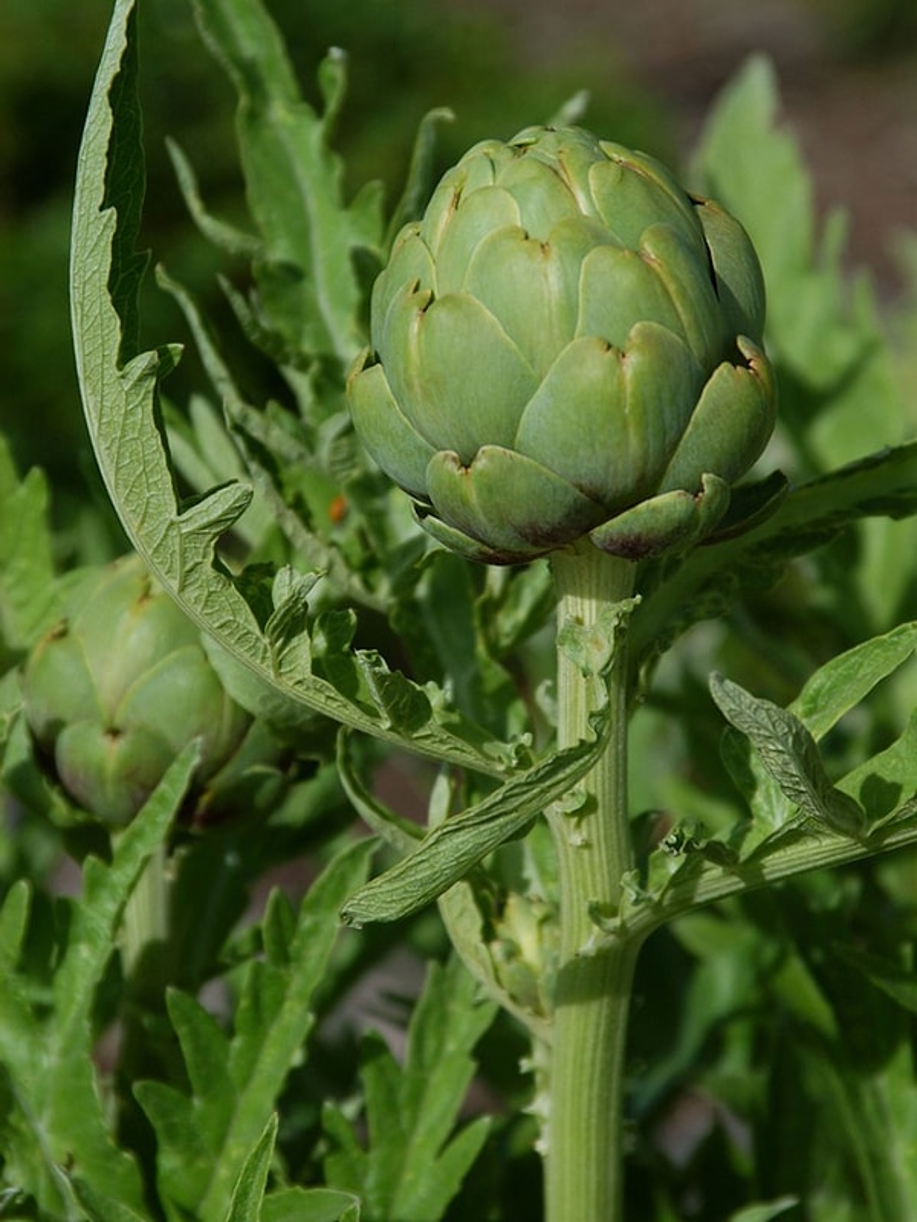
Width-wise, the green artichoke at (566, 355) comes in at 9 centimetres.
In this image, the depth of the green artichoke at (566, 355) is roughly 57 centimetres.
